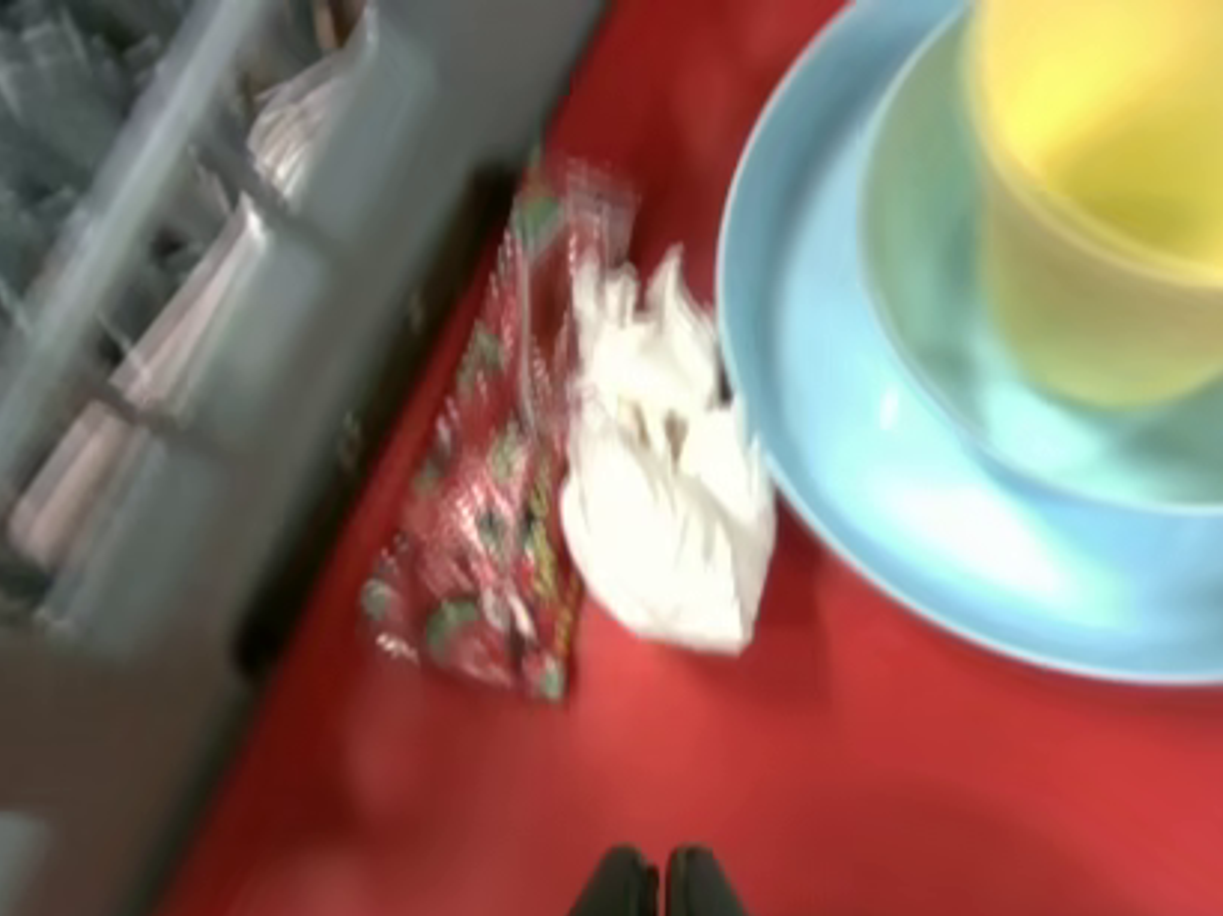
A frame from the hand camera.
In the frame, is the white napkin at pixel (x=669, y=508) to the right or to the left of the red wrapper?
=> right
left or right: which way does the plate at pixel (x=1012, y=565) go to reach the white napkin at pixel (x=669, y=508)?
=> left
Is the white napkin at pixel (x=669, y=508) skinnier than 2 cm? (Y/N)
=> N
